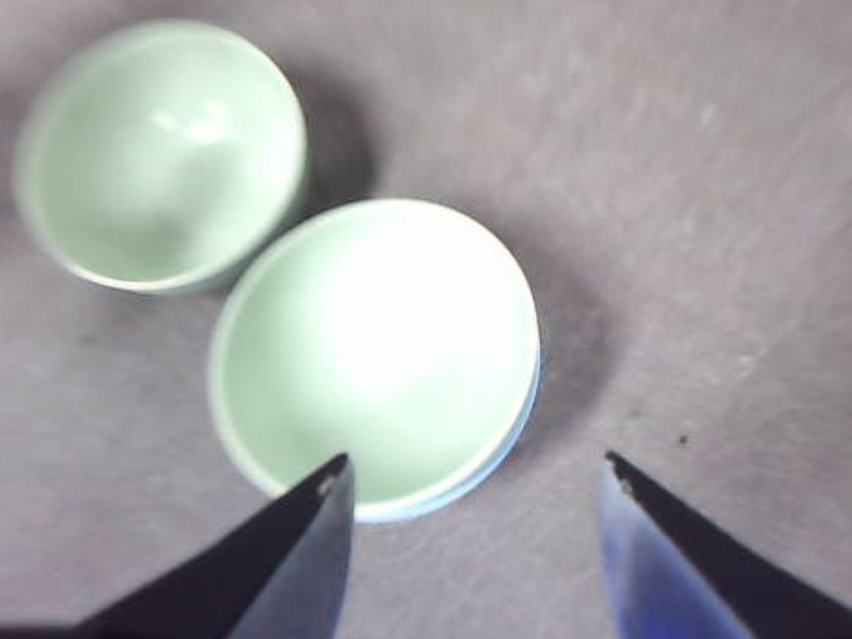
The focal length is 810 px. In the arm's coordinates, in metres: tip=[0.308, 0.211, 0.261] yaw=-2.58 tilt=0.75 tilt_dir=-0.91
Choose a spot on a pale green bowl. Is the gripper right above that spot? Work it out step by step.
Pale green bowl: at (161, 156)
Spot straight below the gripper: (518, 580)
Error right in the image ≈ -0.190 m
Error up in the image ≈ 0.214 m
Image right, in the arm's axes = (cos(yaw), sin(yaw)) = (cos(-2.58), sin(-2.58)) = (-0.846, -0.533)
Image up, in the arm's axes = (-sin(yaw), cos(yaw)) = (0.533, -0.846)
Move = error right × image right + error up × image up = -0.190 × (-0.846, -0.533) + 0.214 × (0.533, -0.846) = (0.275, -0.080) m
New position = tip + move = (0.308, 0.211) + (0.275, -0.080) = (0.583, 0.131) m
Length of the move = √(0.275² + (-0.080)²) = 0.286 m
Lined up (within 0.02 m)? 0.286 ≥ 0.02, so no
